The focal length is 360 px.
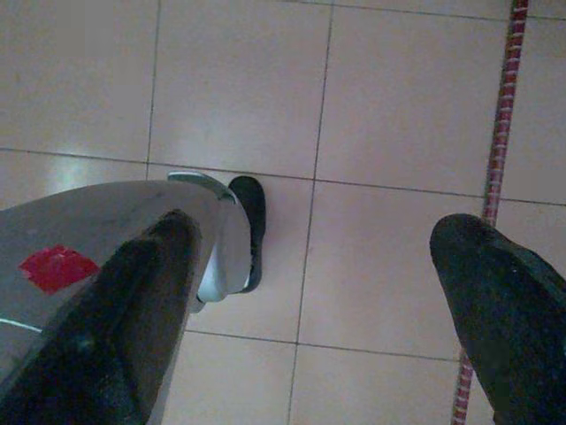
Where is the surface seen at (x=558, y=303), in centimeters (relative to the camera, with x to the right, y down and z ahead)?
(4.7, 1.6, 6.0)

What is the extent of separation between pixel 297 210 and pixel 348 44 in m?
0.292

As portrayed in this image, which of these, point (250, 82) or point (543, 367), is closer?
point (543, 367)

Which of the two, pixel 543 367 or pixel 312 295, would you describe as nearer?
pixel 543 367

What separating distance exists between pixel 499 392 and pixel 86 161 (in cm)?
70.2

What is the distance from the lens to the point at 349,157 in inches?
24.43

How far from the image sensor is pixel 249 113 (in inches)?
24.27

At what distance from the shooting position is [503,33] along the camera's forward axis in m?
0.578

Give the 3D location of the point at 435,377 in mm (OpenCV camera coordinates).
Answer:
(282, 311, 646)

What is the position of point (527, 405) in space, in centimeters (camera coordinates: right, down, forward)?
(4.5, 3.6, 6.5)

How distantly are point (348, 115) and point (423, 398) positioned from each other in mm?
534

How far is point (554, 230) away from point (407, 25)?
17.00 inches

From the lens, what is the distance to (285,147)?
0.620 metres

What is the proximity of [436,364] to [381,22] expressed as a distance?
0.604 meters

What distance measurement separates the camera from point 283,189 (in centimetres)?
63.1

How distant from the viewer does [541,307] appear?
6.1 centimetres

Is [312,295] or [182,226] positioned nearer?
[182,226]

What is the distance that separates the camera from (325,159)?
62.2 centimetres

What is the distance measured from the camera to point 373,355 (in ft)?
2.143

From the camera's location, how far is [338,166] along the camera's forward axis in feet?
2.048

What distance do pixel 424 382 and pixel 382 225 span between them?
30.2cm

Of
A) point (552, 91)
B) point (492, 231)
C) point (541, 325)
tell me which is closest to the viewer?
point (541, 325)

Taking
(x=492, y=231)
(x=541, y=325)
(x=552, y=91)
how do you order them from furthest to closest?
(x=552, y=91)
(x=492, y=231)
(x=541, y=325)
